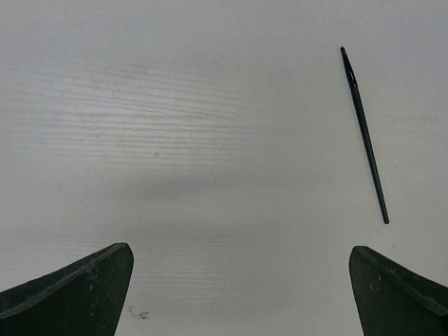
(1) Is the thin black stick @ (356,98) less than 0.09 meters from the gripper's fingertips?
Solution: nope
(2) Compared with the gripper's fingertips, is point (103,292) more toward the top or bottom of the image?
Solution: bottom
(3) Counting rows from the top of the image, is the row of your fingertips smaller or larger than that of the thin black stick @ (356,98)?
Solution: larger
